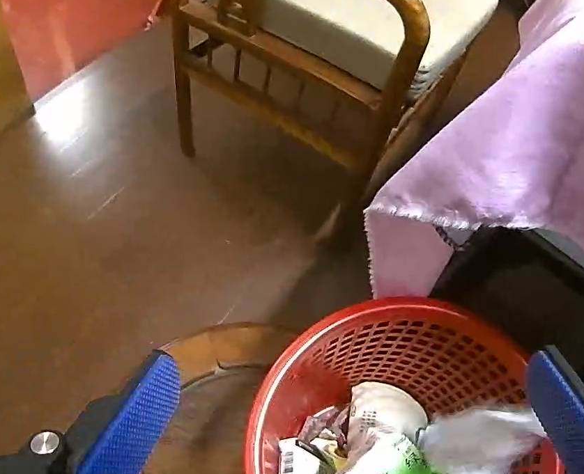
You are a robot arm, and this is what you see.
I want to know how far the surface at column 12, row 253 is from the surface at column 331, row 143.
A: 25 centimetres B: 43 centimetres C: 77 centimetres
C: 77 centimetres
For the surface at column 276, row 86 and the surface at column 385, row 18, which is farther from the camera?
A: the surface at column 385, row 18 B: the surface at column 276, row 86
B: the surface at column 276, row 86
Is the surface at column 392, row 337 in excess of 10 centimetres from the lens?
A: Yes B: No
A: Yes
What is the distance between the camera and the surface at column 348, row 397?
A: 19 centimetres B: 38 centimetres C: 9 centimetres D: 5 centimetres
B: 38 centimetres
Range to the surface at column 12, row 253?
A: 408 centimetres B: 892 centimetres C: 186 centimetres D: 85 centimetres
D: 85 centimetres
Can you tell if the surface at column 389, row 360 is more than 10 centimetres away from the camera?
A: No B: Yes
B: Yes
What is the depth value of the surface at column 331, row 143?
A: 36 centimetres B: 71 centimetres
B: 71 centimetres
I'd like to know the distance between the surface at column 276, row 86 and the surface at column 392, row 337.
A: 10 centimetres B: 31 centimetres C: 17 centimetres D: 56 centimetres
D: 56 centimetres
